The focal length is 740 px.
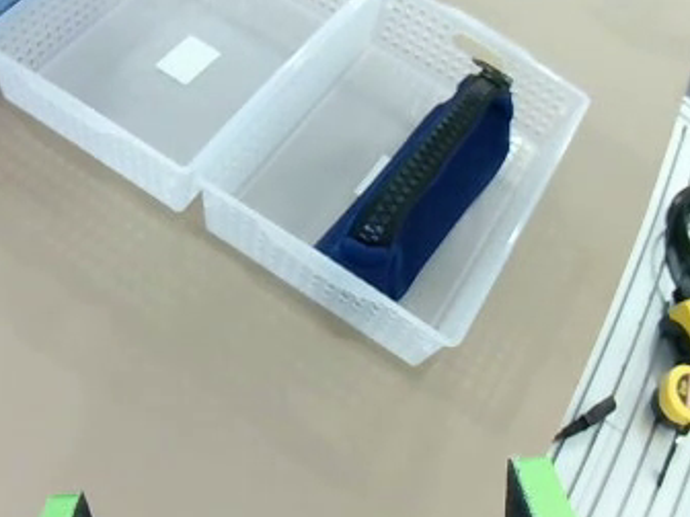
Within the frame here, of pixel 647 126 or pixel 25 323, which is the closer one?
pixel 25 323

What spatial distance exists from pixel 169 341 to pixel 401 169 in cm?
20.7

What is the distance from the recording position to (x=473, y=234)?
2.028 feet

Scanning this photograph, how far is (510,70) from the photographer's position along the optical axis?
64.5 cm

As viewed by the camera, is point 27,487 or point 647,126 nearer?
point 27,487

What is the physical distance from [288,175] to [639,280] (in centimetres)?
45.6

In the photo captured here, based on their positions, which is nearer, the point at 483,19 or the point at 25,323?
the point at 25,323

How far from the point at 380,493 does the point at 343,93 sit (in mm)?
350

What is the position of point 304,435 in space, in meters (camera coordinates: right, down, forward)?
(-0.026, 0.123, 0.507)

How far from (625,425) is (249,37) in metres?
0.537

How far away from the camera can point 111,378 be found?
49.3 cm

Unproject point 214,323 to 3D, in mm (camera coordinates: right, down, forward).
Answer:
(-93, 47, 531)

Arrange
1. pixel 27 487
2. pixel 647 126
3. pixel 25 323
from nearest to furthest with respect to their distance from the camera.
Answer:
pixel 27 487, pixel 25 323, pixel 647 126

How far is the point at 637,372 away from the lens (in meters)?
0.763

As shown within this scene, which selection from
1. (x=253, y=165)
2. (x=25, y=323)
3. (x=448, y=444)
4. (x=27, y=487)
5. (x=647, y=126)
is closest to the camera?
(x=27, y=487)

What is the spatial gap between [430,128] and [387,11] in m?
0.141

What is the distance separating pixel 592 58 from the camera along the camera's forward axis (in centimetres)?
77.2

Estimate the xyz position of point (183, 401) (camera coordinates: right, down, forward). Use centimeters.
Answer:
(-11.0, 9.8, 49.8)

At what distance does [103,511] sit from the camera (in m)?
0.449

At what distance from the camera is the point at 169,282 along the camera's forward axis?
0.537 metres

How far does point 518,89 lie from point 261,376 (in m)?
0.348

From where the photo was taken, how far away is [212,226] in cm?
55.4

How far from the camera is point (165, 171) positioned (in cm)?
51.5
